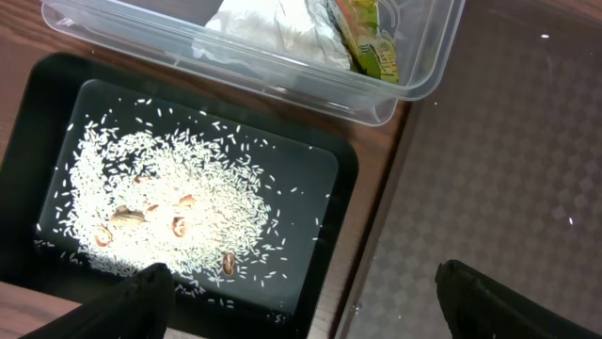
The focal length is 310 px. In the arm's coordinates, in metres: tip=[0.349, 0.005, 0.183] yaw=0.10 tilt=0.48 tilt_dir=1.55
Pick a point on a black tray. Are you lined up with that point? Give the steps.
Black tray: pixel (73, 85)
Going straight down, the gripper lands at: (289, 210)
Offset right in the image ≈ -0.195 m
Offset up in the image ≈ 0.111 m
Image right, in the arm's axes = (cos(yaw), sin(yaw)) = (cos(0.10), sin(0.10)) = (0.995, 0.100)
Image up, in the arm's axes = (-sin(yaw), cos(yaw)) = (-0.100, 0.995)
Move = offset right × image right + offset up × image up = -0.195 × (0.995, 0.100) + 0.111 × (-0.100, 0.995) = (-0.205, 0.091) m
Goal = tip + move = (0.349, 0.005) + (-0.205, 0.091) = (0.144, 0.096) m
Distance to move = √((-0.205)² + 0.091²) = 0.224 m
Lined up (within 0.02 m)? 0.224 ≥ 0.02, so no
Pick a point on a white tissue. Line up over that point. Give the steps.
White tissue: pixel (287, 26)
Going straight down, the gripper lands at: (289, 210)
Offset right in the image ≈ -0.004 m
Offset up in the image ≈ 0.160 m
Image right, in the arm's axes = (cos(yaw), sin(yaw)) = (cos(0.10), sin(0.10)) = (0.995, 0.100)
Image up, in the arm's axes = (-sin(yaw), cos(yaw)) = (-0.100, 0.995)
Move = offset right × image right + offset up × image up = -0.004 × (0.995, 0.100) + 0.160 × (-0.100, 0.995) = (-0.020, 0.159) m
Goal = tip + move = (0.349, 0.005) + (-0.020, 0.159) = (0.329, 0.164) m
Distance to move = √((-0.020)² + 0.159²) = 0.160 m
Lined up before moving (within 0.02 m)? 0.160 ≥ 0.02, so no
